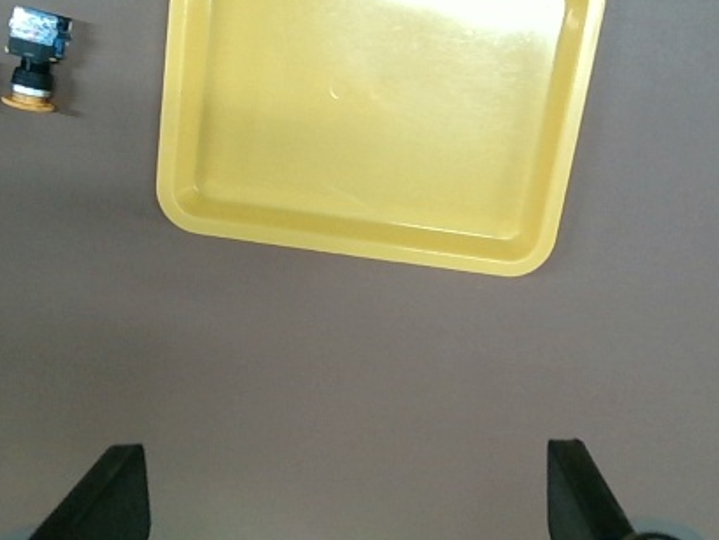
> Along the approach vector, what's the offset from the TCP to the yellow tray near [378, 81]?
0.411m.
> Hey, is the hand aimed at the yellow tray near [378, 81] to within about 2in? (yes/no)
No.
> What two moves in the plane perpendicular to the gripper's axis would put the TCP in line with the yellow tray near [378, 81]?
0.003m right, then 0.114m up.
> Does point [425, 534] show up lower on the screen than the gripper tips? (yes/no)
Yes.
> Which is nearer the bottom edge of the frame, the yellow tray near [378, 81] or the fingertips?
The fingertips.
